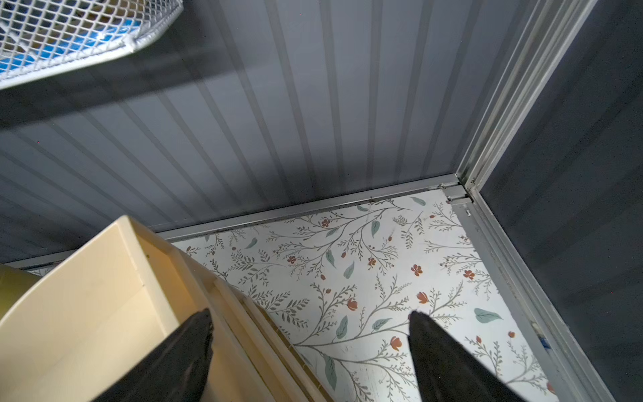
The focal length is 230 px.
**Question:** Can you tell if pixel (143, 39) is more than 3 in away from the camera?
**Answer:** yes

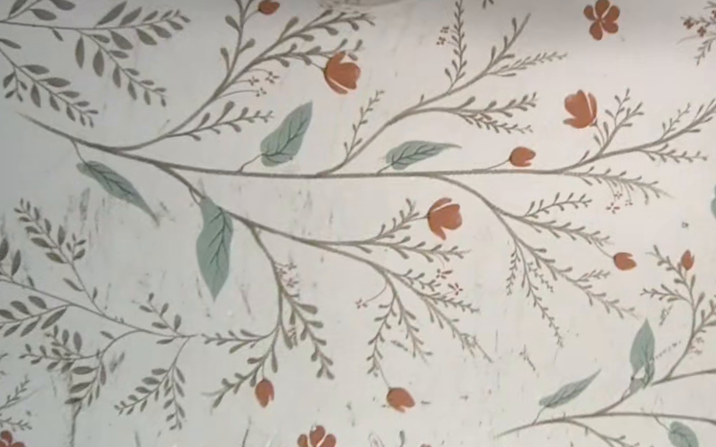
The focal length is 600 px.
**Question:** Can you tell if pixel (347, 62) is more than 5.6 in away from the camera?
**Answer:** yes

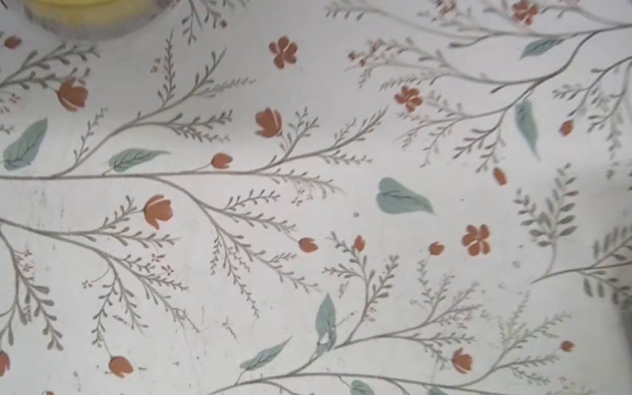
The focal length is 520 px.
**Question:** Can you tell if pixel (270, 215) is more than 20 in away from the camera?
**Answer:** no

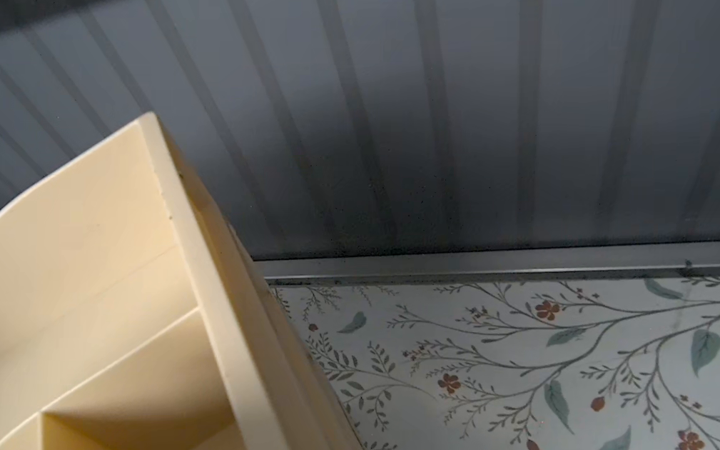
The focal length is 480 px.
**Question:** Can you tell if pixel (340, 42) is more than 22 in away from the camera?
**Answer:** no

